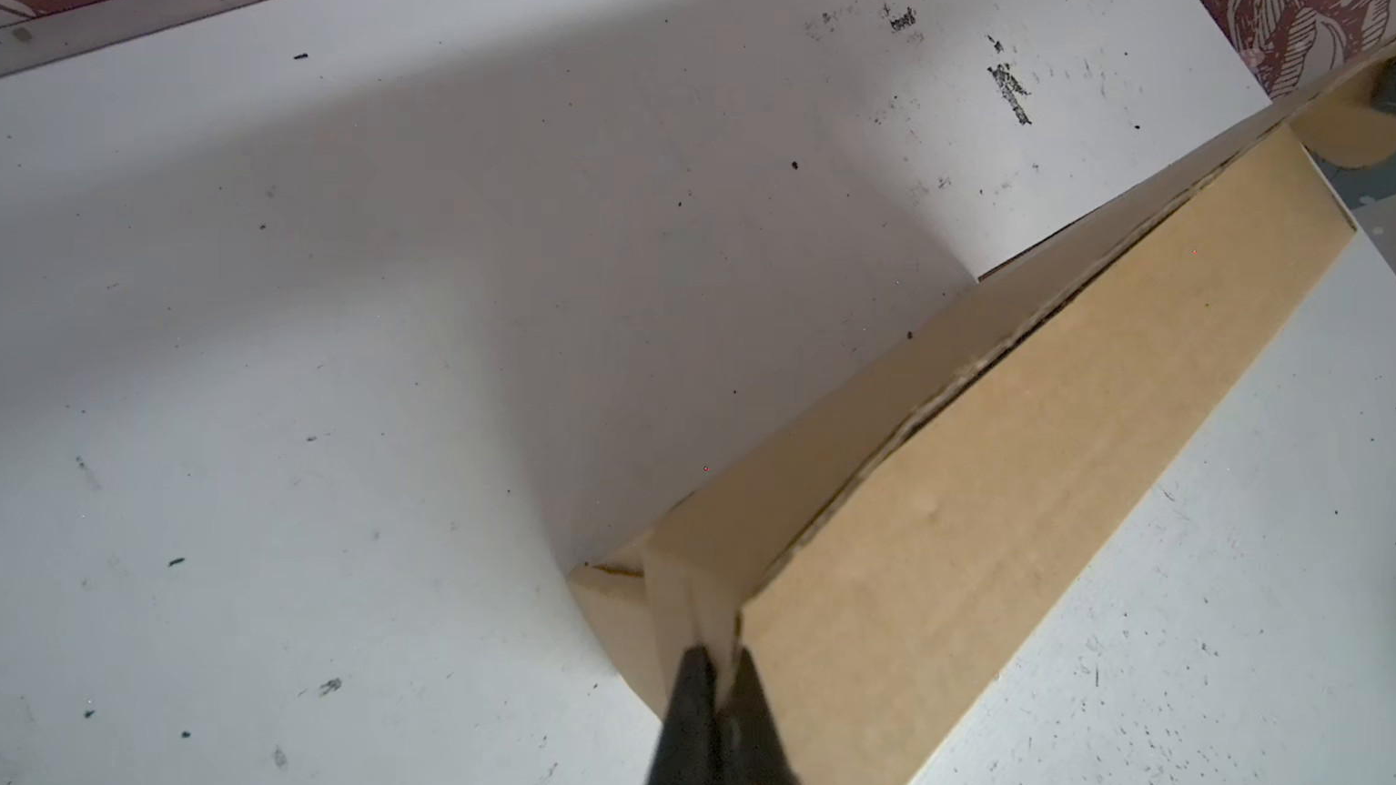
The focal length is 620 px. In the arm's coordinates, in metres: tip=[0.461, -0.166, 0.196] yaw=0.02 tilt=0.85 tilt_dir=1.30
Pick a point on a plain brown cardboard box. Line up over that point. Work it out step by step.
Plain brown cardboard box: at (992, 483)
Where the gripper would land: (568, 601)
Gap right in the picture ~ 0.074 m
Gap up in the picture ~ 0.031 m
Picture right, in the arm's axes = (cos(yaw), sin(yaw)) = (cos(0.02), sin(0.02)) = (1.000, 0.020)
Picture up, in the arm's axes = (-sin(yaw), cos(yaw)) = (-0.020, 1.000)
Move = gap right * picture right + gap up * picture up = 0.074 * (1.000, 0.020) + 0.031 * (-0.020, 1.000) = (0.073, 0.032) m
Goal = tip + move = (0.461, -0.166) + (0.073, 0.032) = (0.534, -0.134) m
Distance to move = sqrt(0.073**2 + 0.032**2) = 0.080 m
Lined up to begin with (within 0.02 m)? 0.080 >= 0.02, so no
